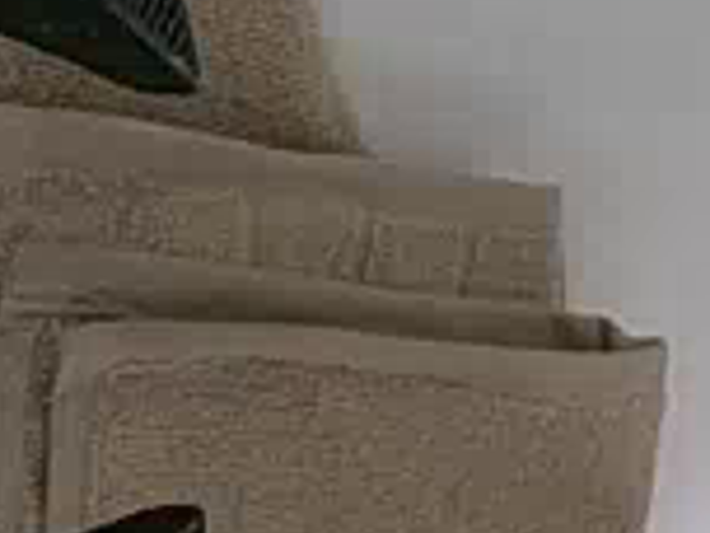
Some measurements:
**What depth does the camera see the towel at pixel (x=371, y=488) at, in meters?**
About 0.270 meters.

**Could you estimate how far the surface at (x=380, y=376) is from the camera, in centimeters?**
About 26.6 centimeters.

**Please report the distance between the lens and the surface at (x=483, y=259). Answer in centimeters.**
About 29.1 centimeters.

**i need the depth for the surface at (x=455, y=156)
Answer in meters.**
About 0.308 meters.

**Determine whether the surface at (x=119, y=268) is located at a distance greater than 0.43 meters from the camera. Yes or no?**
No.

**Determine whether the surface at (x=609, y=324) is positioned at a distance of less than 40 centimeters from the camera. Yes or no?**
Yes.

